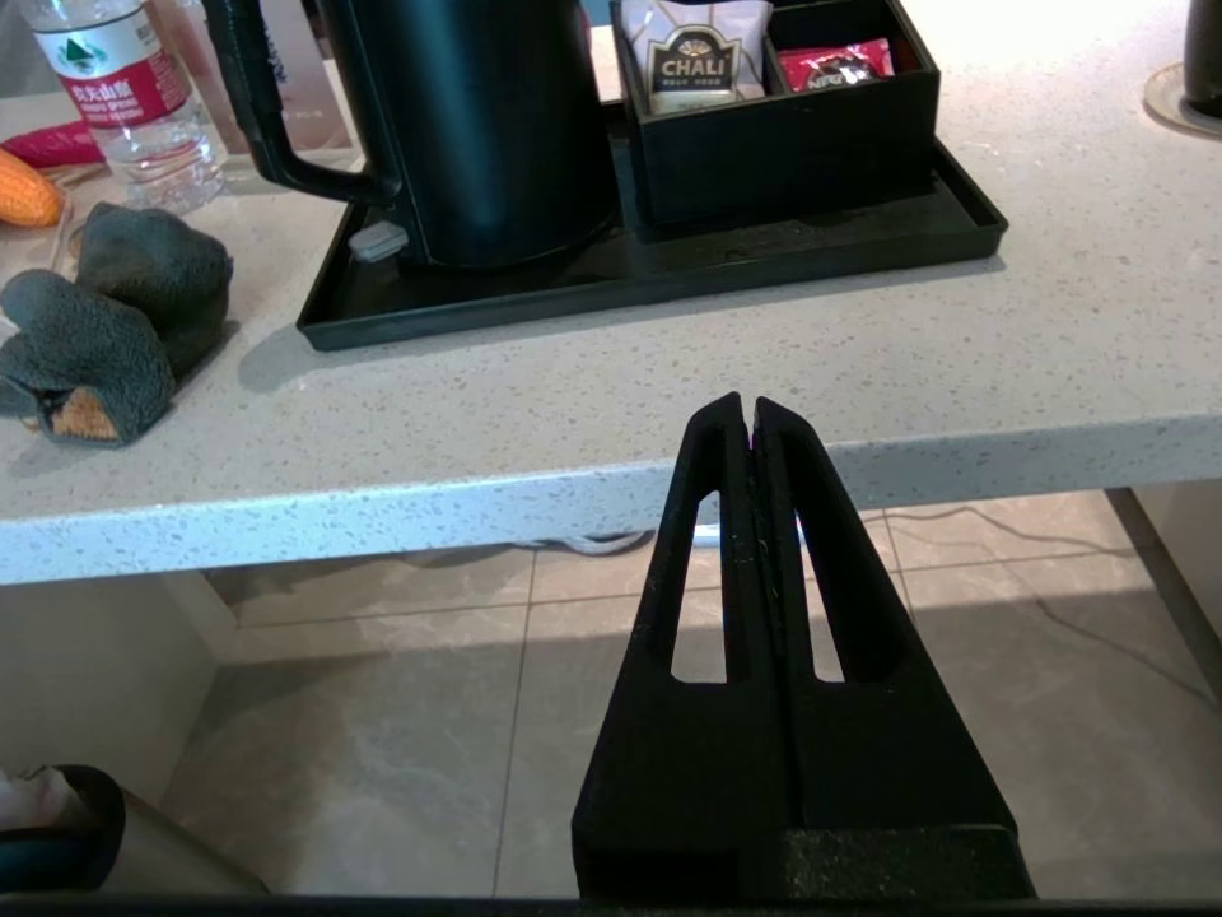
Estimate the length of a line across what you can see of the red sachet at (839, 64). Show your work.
Physical size ≈ 6.2 cm
Edge pixels: (787, 72), (891, 58)
Size in the image = √((891 - 787)² + (72 - 58)²) = 105 px
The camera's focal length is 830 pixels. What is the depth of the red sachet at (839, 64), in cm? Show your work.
Distance = focal length · physical size / size in the image = 830 · 6.2 / 105 = 49.0 cm
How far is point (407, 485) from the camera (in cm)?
35.1
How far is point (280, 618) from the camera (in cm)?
146.0
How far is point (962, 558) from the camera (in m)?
1.384
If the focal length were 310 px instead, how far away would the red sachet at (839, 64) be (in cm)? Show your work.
Distance = focal length · physical size / size in the image = 310 · 6.2 / 105 = 18.3 cm
